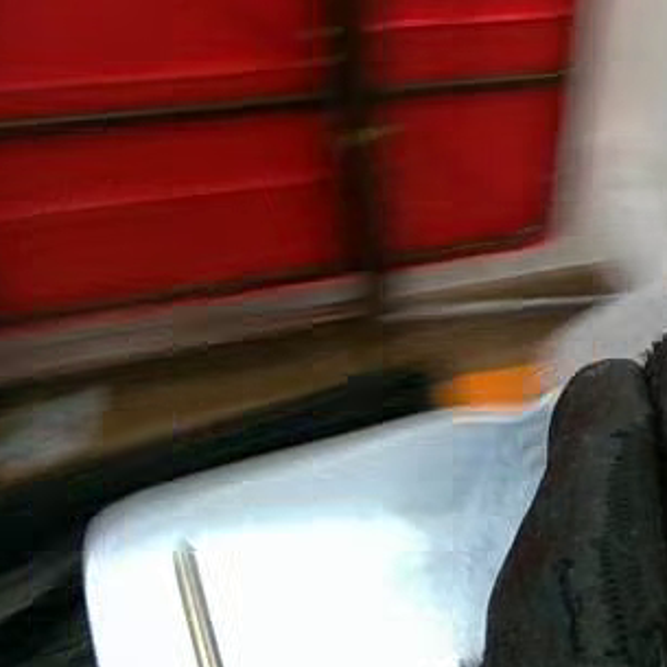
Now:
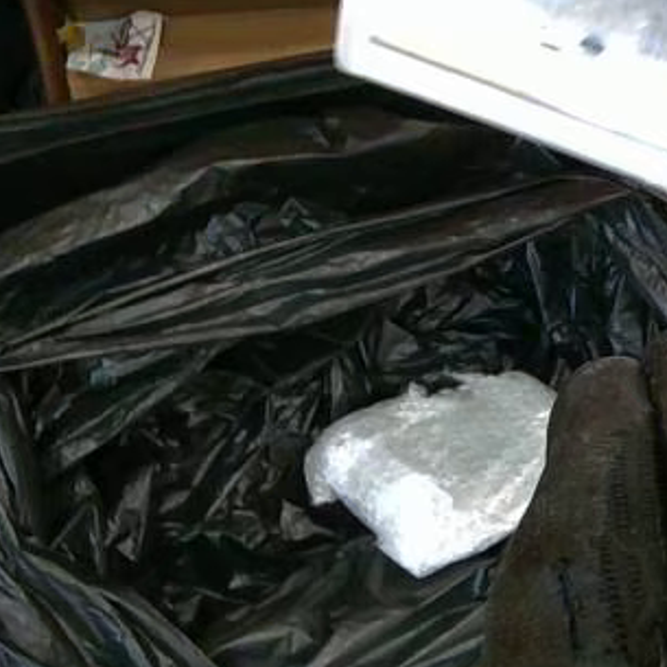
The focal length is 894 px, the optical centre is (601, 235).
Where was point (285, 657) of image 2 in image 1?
out of view
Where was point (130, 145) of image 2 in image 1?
[20, 535]
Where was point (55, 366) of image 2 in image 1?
out of view
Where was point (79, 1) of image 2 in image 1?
[6, 396]
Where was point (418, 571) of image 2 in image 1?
out of view
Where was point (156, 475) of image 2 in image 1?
out of view
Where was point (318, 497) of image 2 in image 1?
out of view
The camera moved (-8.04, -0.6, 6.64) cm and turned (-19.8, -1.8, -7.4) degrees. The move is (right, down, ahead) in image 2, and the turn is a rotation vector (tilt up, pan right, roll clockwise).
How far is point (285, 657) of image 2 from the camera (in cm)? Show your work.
Match in image 1: out of view, so can't triangulate
Depth ≈ 53.7 cm
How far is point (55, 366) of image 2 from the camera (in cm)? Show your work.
Match in image 1: out of view, so can't triangulate
Depth ≈ 51.7 cm
